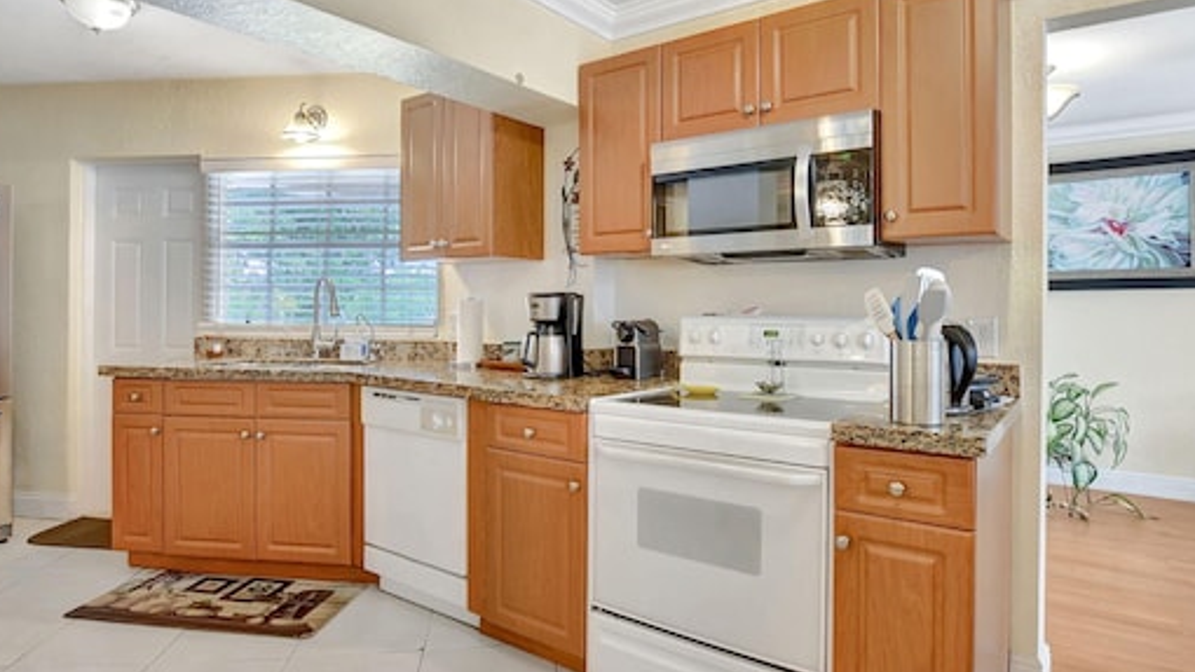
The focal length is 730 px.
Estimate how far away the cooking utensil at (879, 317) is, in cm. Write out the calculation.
Opposite edges: (875, 288), (891, 339)
Real size ≈ 14.0 cm
Apparent size = √((891 − 875)² + (339 − 288)²) = 53 px
Distance from the camera = focal length × real size / apparent size = 730 × 14.0 / 53 = 192.8 cm
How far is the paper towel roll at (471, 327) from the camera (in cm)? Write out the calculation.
Opposite edges: (471, 296), (469, 367)
Real size ≈ 35.0 cm
Apparent size = √((471 − 469)² + (367 − 296)²) = 71 px
Distance from the camera = focal length × real size / apparent size = 730 × 35.0 / 71 = 359.9 cm
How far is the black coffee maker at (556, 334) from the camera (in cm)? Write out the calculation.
Opposite edges: (552, 291), (552, 378)
Real size ≈ 36.5 cm
Apparent size = 378 − 291 = 87 px
Distance from the camera = focal length × real size / apparent size = 730 × 36.5 / 87 = 306.3 cm
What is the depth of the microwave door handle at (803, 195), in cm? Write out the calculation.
Opposite edges: (802, 151), (803, 231)
Real size ≈ 26.0 cm
Apparent size = √((803 − 802)² + (231 − 151)²) = 80 px
Distance from the camera = focal length × real size / apparent size = 730 × 26.0 / 80 = 237.2 cm
